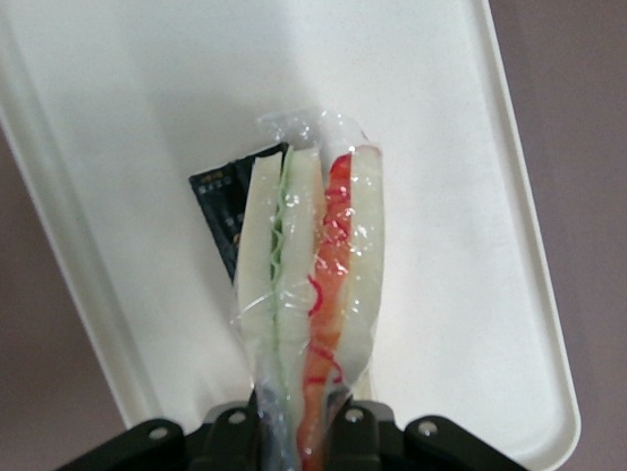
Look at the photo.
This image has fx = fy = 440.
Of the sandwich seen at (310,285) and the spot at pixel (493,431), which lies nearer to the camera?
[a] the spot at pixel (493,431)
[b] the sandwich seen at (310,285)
b
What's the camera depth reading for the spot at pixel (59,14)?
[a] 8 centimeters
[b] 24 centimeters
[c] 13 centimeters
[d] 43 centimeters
b
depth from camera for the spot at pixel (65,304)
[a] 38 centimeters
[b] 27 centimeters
b
